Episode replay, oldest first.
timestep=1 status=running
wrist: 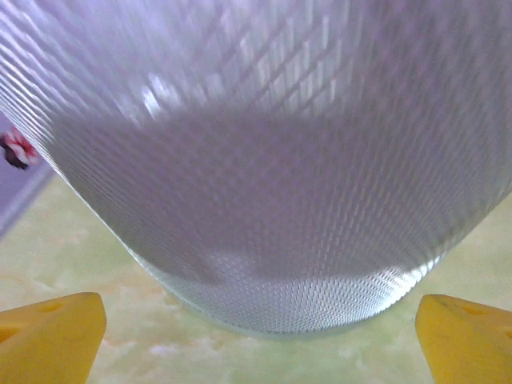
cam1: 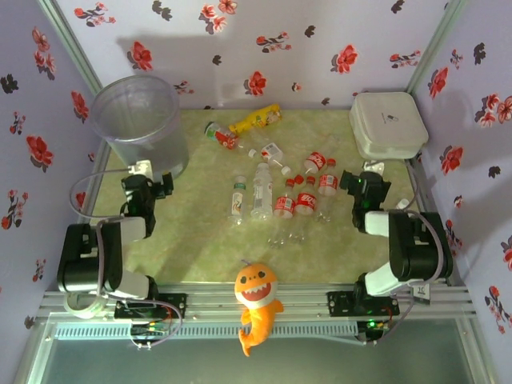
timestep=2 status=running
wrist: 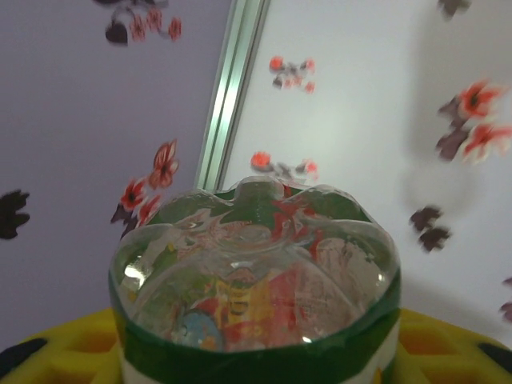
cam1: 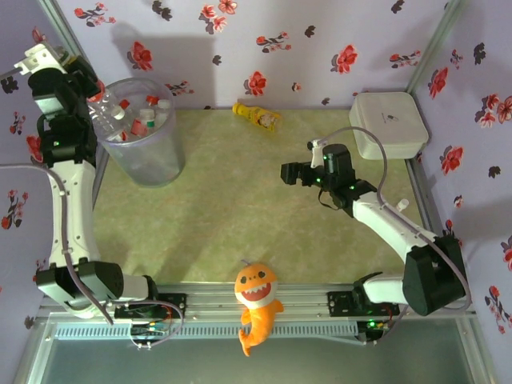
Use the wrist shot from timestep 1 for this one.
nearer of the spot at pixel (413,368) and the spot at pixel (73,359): spot at pixel (73,359)
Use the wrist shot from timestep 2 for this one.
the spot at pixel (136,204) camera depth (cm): 38.0
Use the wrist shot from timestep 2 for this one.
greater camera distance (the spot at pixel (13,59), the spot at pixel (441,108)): spot at pixel (441,108)
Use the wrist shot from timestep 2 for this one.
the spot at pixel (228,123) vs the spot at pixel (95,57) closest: spot at pixel (95,57)
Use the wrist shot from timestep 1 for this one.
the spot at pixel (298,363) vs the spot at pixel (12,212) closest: spot at pixel (298,363)
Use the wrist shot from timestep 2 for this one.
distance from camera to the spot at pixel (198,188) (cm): 49.8
